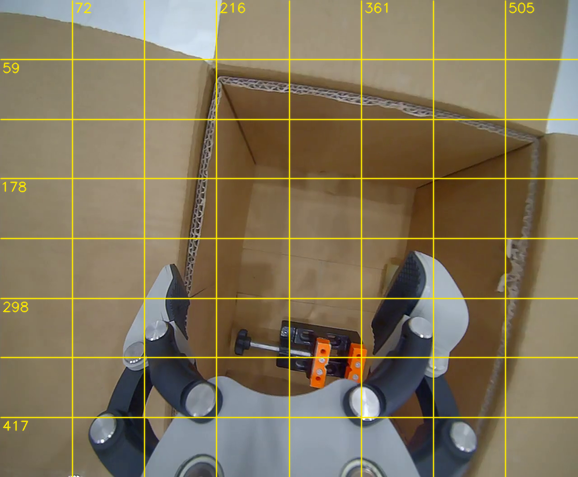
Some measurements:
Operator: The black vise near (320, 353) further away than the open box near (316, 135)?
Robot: yes
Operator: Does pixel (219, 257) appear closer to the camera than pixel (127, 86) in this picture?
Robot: no
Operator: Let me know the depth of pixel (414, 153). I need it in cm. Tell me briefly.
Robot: 19.2 cm.
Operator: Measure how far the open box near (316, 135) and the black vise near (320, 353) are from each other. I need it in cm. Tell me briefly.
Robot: Looks like 23.3 cm.
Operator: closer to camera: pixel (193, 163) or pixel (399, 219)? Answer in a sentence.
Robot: Pixel (193, 163) is in front.
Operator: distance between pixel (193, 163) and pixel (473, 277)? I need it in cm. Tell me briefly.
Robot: Close to 24.1 cm.
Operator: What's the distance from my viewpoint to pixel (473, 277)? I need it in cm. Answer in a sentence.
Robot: That's 18.5 cm.
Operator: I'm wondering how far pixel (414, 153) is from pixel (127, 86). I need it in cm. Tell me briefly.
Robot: Around 22.3 cm.
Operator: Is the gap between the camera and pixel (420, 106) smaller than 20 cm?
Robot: yes
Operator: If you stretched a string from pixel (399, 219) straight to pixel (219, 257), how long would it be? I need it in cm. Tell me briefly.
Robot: Straight line: 23.8 cm.
